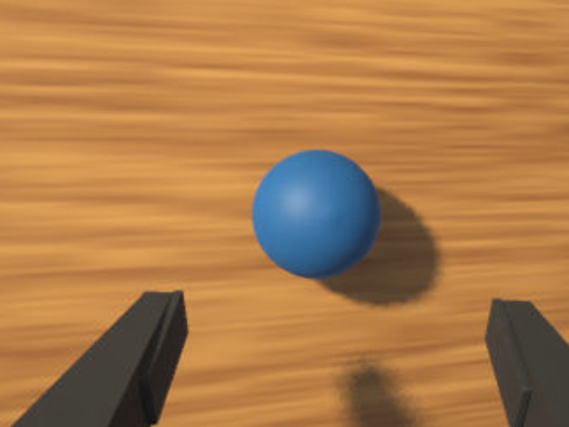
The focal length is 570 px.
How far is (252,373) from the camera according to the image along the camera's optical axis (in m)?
0.222

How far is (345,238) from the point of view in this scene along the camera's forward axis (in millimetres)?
182

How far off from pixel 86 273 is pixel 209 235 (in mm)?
44

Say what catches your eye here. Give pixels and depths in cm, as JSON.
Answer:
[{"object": "ball", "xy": [316, 214], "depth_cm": 17.8}]

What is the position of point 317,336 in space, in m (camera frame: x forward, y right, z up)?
(0.225, 0.013, -0.047)

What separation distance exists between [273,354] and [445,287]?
0.074m

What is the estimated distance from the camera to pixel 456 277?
9.18 inches

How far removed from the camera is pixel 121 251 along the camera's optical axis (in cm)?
21.4

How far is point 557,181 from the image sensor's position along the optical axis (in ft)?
0.785

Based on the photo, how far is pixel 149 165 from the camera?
8.45 inches

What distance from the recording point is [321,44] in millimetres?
223

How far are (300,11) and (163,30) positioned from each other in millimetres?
53

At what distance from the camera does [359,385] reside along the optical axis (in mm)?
228

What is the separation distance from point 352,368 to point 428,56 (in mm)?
130

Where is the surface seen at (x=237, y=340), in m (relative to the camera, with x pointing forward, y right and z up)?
(0.221, -0.017, -0.047)
